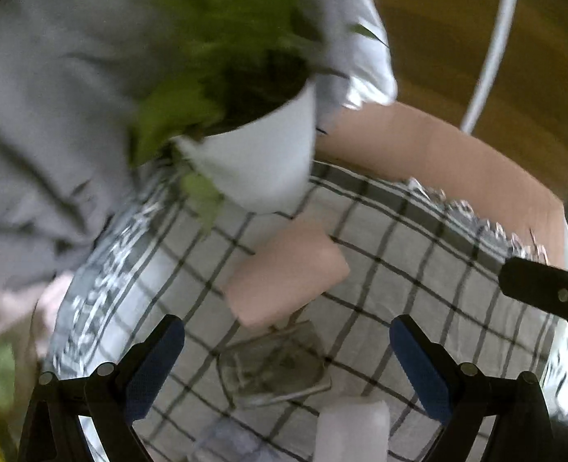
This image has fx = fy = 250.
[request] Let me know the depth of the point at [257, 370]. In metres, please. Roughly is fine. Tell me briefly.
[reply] The camera is separated from the point at [257, 370] by 0.23 metres.
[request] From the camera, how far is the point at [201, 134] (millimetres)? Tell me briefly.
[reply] The point at [201, 134] sits 165 millimetres from the camera.
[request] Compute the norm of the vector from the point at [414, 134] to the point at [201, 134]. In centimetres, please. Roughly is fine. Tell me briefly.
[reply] The real-world distance between the point at [414, 134] and the point at [201, 134] is approximately 32 centimetres.
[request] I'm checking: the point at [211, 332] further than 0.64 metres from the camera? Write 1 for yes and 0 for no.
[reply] 0
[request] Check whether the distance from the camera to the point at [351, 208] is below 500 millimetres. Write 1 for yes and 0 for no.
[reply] 1
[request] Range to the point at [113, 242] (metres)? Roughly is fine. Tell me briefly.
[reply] From where the picture was taken, the point at [113, 242] is about 0.29 metres away.
